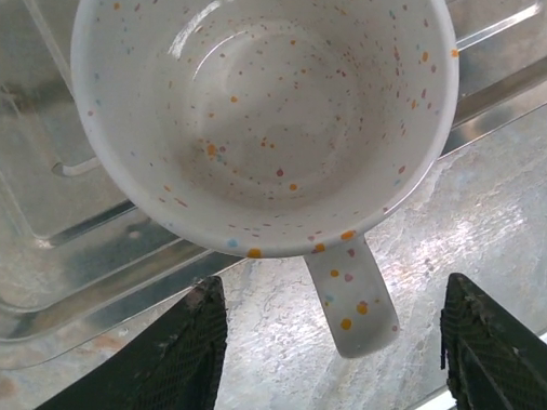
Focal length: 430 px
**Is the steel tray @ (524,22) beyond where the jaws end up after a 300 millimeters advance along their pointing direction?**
no

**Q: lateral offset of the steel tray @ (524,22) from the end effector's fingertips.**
right by 95 millimeters

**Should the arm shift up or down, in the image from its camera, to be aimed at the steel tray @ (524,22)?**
up

